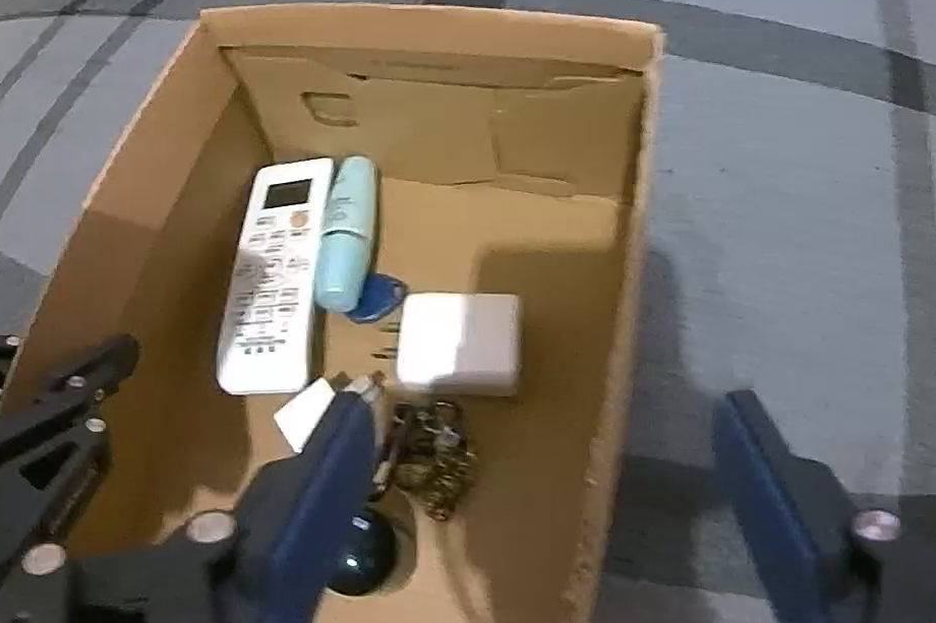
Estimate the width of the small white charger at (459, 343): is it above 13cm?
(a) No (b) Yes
a

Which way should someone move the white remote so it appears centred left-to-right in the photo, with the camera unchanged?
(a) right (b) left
a

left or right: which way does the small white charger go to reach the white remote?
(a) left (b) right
a

